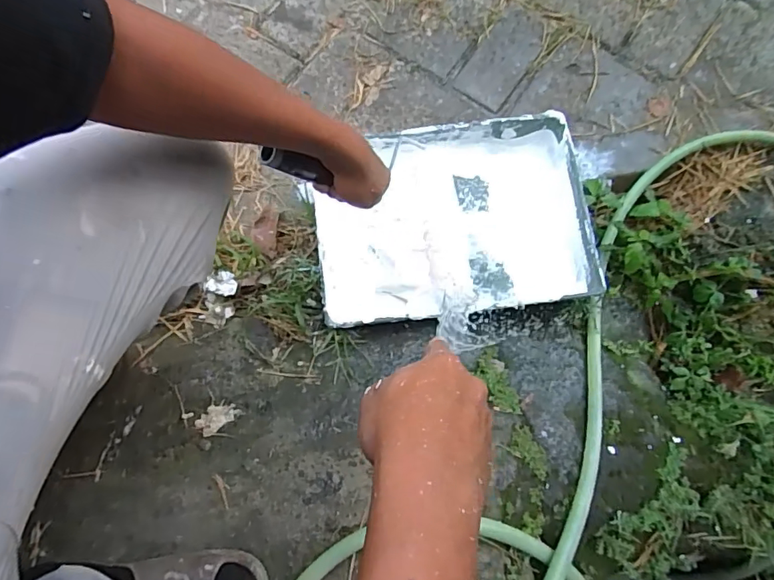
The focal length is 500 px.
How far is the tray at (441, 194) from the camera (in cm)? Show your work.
Endpoints: (317, 239), (587, 203)
Actual size ≈ 39.5 cm
Size in pixels = √((587 − 317)² + (239 − 203)²) = 272 px
Depth = focal length × actual size ÷ size in pixels = 500 × 39.5 ÷ 272 = 72.6 cm
